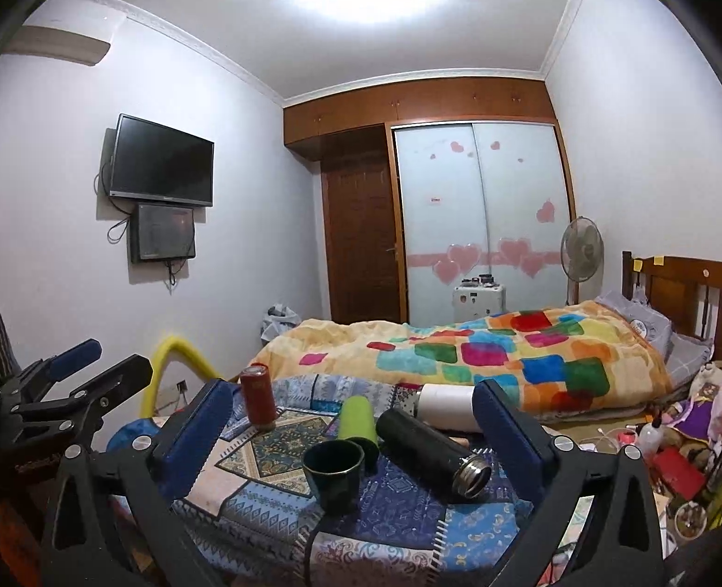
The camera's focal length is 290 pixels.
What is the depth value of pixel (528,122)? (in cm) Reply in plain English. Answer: In camera coordinates, pixel (528,122) has a depth of 182.2 centimeters.
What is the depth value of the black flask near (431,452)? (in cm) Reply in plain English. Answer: In camera coordinates, the black flask near (431,452) has a depth of 33.2 centimeters.
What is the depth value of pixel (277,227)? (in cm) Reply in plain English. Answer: In camera coordinates, pixel (277,227) has a depth of 237.6 centimeters.
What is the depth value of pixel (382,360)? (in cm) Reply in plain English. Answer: In camera coordinates, pixel (382,360) has a depth of 84.1 centimeters.
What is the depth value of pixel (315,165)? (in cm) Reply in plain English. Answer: In camera coordinates, pixel (315,165) has a depth of 306.0 centimeters.
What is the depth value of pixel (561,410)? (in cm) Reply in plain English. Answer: In camera coordinates, pixel (561,410) has a depth of 62.4 centimeters.
